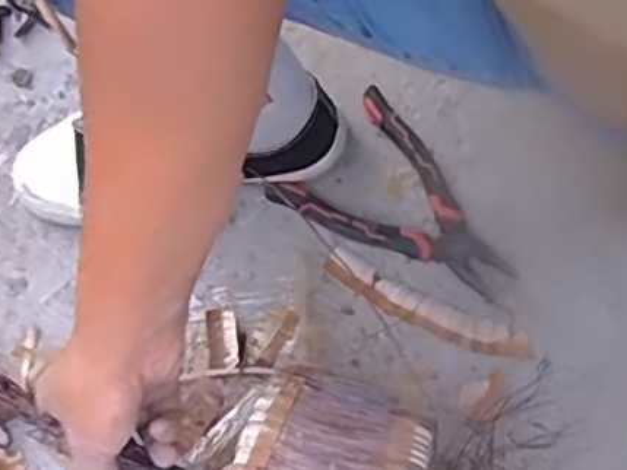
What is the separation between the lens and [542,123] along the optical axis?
2.044 ft

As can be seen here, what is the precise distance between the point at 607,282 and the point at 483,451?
0.153 meters

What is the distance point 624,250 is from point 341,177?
0.719 feet

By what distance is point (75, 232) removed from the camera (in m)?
0.662

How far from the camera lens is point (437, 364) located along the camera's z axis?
23.18 inches

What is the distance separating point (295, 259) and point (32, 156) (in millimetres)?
216

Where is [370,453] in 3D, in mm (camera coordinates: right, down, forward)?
(29, 112, 421)

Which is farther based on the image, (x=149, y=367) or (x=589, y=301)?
(x=589, y=301)

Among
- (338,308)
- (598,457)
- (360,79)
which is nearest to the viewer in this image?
(598,457)

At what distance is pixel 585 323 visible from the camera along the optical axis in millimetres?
583

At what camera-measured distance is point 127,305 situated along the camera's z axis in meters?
0.408

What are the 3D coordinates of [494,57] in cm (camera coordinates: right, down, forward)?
(9.5, -9.3, 43.0)

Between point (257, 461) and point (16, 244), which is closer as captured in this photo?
point (257, 461)

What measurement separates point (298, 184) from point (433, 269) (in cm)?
12.3

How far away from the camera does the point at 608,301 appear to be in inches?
23.17

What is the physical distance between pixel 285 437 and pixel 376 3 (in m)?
0.225

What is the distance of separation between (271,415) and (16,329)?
27.4cm

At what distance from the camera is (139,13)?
33.1 cm

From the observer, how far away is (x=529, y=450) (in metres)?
0.555

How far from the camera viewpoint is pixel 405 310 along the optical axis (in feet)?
1.965

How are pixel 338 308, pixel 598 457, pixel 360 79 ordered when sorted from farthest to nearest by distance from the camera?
pixel 360 79, pixel 338 308, pixel 598 457

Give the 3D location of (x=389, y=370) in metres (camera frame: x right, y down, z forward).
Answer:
(0.055, 0.097, 0.591)

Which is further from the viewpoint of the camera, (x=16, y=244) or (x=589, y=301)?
(x=16, y=244)
